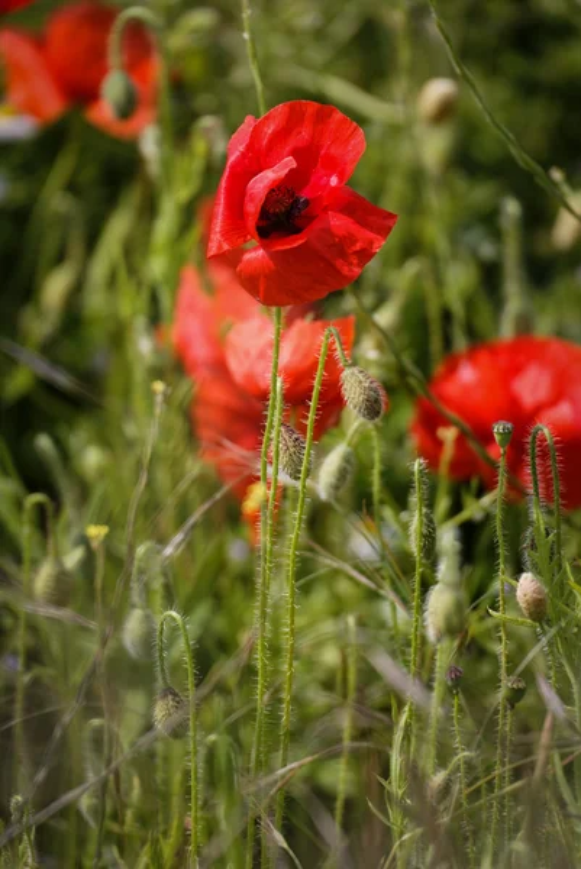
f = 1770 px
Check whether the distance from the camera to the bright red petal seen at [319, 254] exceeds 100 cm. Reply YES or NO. NO.
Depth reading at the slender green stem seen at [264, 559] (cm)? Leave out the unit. 57.5
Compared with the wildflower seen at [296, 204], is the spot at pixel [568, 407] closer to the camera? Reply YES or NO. NO.
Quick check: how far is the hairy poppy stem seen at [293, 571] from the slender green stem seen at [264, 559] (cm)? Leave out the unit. 2.3
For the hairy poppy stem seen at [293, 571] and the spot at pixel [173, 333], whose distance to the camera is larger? spot at pixel [173, 333]
